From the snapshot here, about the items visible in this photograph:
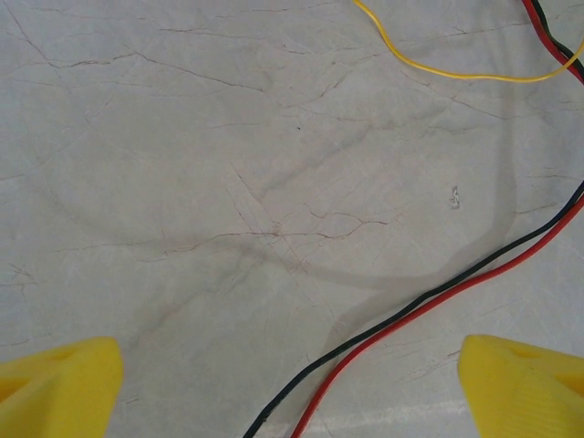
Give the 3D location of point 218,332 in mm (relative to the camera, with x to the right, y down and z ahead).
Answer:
(-28, 46, 147)

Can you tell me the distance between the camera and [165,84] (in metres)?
0.16

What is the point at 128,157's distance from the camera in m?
0.15

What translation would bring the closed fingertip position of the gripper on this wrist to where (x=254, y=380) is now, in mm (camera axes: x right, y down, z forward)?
(-14, 31, 53)

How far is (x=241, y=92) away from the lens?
16.5cm

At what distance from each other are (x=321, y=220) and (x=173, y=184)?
0.217 feet

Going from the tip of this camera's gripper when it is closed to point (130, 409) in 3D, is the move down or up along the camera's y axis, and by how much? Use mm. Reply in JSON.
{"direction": "down", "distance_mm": 38}

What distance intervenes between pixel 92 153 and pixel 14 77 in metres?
0.05

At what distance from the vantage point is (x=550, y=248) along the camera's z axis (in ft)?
0.58

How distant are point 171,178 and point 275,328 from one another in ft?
0.26

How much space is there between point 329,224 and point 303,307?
0.04 metres

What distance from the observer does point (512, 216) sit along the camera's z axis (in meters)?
0.18

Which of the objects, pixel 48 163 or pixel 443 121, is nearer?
pixel 48 163

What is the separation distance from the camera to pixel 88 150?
0.15 m

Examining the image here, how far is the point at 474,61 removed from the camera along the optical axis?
18.6 cm

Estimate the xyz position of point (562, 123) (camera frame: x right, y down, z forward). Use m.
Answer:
(0.147, -0.051, 0.189)

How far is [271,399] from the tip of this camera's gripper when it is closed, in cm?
6.6

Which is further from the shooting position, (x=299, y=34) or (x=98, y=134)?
(x=299, y=34)

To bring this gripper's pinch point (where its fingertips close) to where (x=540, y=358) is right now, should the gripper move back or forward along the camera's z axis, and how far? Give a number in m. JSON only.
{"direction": "back", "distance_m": 0.017}

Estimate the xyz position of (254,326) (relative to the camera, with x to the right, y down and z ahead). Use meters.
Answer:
(-0.014, 0.044, 0.150)

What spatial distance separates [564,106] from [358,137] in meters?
0.12

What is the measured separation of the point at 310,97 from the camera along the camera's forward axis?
0.556 feet

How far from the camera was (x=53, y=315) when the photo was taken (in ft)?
0.46

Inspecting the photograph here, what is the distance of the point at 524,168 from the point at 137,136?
188 mm
